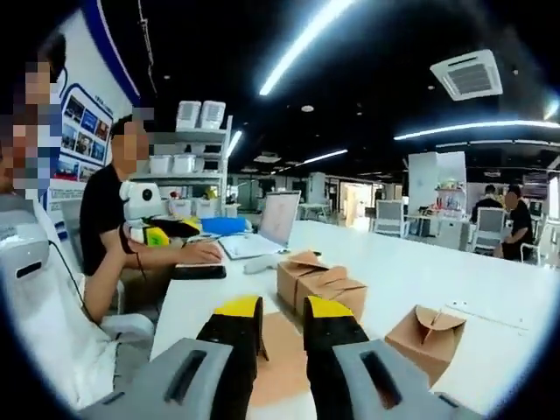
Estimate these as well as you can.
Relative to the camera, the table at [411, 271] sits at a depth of 0.48 meters.
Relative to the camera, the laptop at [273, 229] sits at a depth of 0.90 meters.
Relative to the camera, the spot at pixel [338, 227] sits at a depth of 1.41 meters.
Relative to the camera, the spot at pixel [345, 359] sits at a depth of 0.05 meters.
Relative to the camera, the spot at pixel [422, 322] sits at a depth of 0.13 meters.
